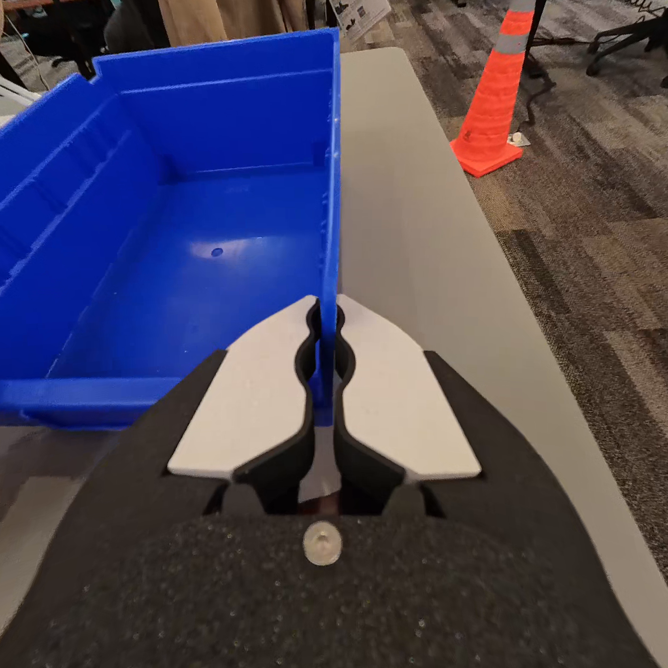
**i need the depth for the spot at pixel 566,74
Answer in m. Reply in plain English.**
The depth at the spot at pixel 566,74 is 1.98 metres.

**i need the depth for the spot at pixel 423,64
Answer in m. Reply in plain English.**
The depth at the spot at pixel 423,64 is 2.27 metres.

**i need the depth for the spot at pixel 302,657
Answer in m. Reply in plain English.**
The depth at the spot at pixel 302,657 is 0.04 metres.

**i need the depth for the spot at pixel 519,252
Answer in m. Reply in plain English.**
The depth at the spot at pixel 519,252 is 1.21 metres.

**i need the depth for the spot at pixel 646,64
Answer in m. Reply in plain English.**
The depth at the spot at pixel 646,64 is 1.95 metres.

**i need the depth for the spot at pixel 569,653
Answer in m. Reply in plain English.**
The depth at the spot at pixel 569,653 is 0.04 metres.

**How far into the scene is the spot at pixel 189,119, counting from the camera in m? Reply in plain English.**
The photo places the spot at pixel 189,119 at a depth of 0.29 metres.

